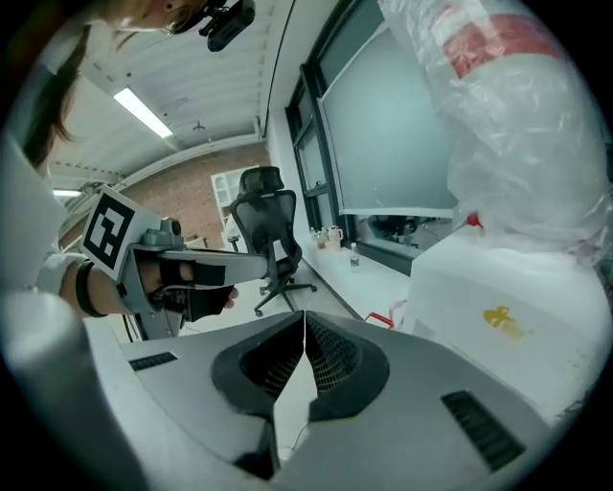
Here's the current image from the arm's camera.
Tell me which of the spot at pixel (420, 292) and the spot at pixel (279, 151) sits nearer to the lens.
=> spot at pixel (420, 292)
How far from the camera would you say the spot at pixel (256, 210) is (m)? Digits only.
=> 0.97
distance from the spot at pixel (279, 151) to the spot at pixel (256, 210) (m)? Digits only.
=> 1.54
